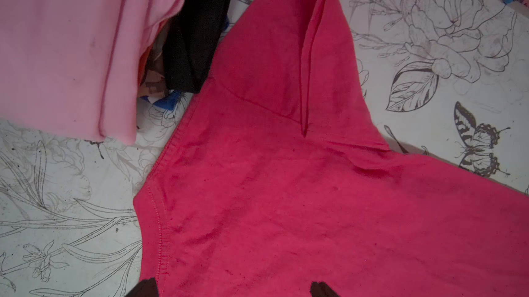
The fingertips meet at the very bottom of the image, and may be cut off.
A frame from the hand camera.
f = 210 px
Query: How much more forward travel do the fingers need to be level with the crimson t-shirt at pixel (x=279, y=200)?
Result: 11.8 centimetres more.
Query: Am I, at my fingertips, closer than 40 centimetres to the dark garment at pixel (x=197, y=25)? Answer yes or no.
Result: Yes.
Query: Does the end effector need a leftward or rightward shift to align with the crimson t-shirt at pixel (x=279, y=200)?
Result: My answer: right.
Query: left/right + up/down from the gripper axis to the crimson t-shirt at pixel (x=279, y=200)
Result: Go 4.7 centimetres to the right and 3.0 centimetres down.
